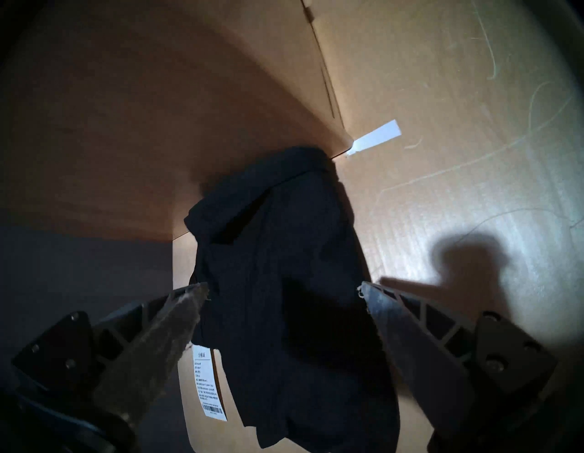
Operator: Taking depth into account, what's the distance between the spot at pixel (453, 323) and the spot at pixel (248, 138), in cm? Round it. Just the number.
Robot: 15
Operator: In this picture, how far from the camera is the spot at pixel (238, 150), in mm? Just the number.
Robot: 167
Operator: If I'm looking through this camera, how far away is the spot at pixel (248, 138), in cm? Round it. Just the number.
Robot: 16
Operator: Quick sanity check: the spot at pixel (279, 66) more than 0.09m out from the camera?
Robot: yes
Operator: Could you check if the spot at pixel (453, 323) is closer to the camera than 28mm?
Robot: no
